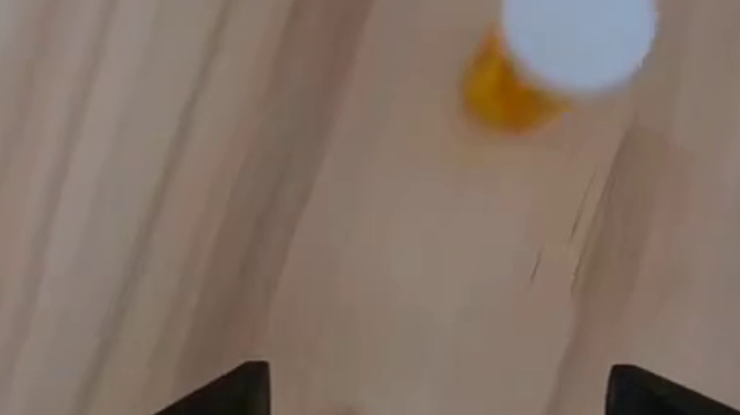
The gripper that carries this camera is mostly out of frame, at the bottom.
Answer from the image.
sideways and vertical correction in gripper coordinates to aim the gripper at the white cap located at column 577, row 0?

right by 4.3cm, then up by 7.2cm

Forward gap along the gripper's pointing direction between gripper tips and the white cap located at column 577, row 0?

10.2cm

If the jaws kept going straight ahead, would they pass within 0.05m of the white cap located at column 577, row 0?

no

